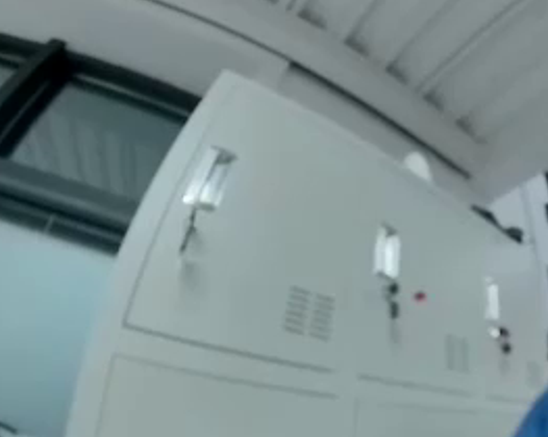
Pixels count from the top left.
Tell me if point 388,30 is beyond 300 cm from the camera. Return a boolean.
false

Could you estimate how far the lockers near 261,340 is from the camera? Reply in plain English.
36.2 cm or so.

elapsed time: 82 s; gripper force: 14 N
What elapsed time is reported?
The reported elapsed time is 82 s.

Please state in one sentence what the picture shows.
The picture shows a tilted, slightly blurry view of pale metal lockers with shiny handles and hanging keys, beneath a ribbed white ceiling and beside a dark-framed window.

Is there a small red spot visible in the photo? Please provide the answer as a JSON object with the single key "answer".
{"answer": "yes"}

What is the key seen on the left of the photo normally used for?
It is normally used for locking and unlocking a door.

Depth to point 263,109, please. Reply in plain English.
About 56.0 cm.

